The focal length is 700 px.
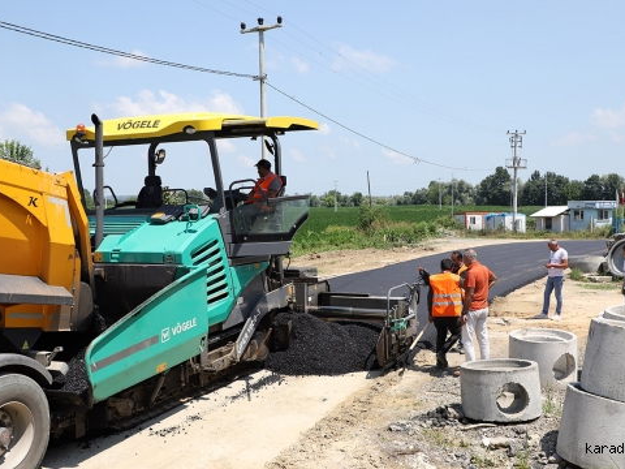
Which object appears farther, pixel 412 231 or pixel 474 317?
pixel 412 231

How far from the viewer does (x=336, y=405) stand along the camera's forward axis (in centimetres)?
718

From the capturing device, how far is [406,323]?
8.79 m

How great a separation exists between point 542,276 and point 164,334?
16.2 metres

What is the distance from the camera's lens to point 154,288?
6514 mm

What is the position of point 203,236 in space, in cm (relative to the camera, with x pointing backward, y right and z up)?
(-690, -107, -2)

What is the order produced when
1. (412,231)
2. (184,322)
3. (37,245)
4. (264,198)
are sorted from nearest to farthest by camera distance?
(37,245) < (184,322) < (264,198) < (412,231)

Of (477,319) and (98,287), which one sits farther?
(477,319)

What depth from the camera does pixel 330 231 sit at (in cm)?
4055

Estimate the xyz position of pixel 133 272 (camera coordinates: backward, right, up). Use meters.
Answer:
(-6.56, -1.67, -0.36)

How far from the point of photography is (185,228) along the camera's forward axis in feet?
22.7

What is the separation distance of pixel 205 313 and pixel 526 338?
3734 millimetres

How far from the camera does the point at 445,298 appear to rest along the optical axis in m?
8.40

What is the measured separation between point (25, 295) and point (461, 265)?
6.22 metres

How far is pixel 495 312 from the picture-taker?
13723 millimetres

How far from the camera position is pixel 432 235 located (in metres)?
42.9

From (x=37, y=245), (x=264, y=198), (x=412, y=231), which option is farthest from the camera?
(x=412, y=231)

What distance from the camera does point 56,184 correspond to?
5397 mm

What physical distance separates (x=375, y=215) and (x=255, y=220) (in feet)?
102

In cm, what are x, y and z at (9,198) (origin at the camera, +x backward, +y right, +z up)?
(-486, -208, 25)

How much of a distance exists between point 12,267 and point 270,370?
4057 millimetres

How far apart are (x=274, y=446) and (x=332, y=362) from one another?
98.2 inches

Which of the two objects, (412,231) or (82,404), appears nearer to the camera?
(82,404)
